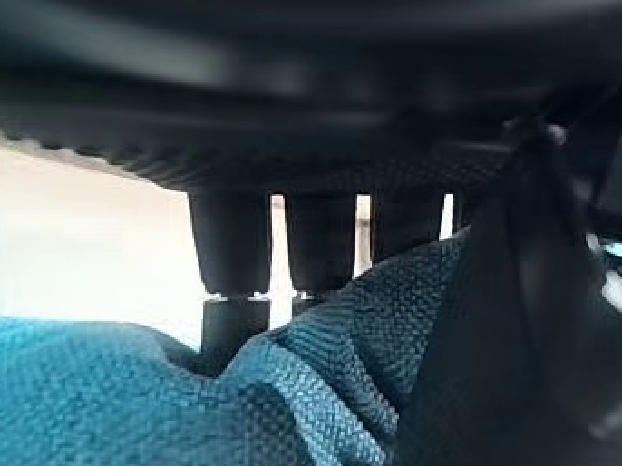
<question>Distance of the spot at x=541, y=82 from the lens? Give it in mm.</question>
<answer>It's roughly 60 mm from the lens.</answer>
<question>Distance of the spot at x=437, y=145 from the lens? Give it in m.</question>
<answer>Roughly 0.072 m from the viewpoint.</answer>
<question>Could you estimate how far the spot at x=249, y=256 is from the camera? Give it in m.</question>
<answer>Roughly 0.127 m from the viewpoint.</answer>
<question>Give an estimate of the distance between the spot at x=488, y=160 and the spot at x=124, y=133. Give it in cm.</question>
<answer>Best guess: 4.8 cm.</answer>
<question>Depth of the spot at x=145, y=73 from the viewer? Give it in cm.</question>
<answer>Looks like 6.8 cm.</answer>
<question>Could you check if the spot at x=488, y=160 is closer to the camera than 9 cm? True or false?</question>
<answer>true</answer>
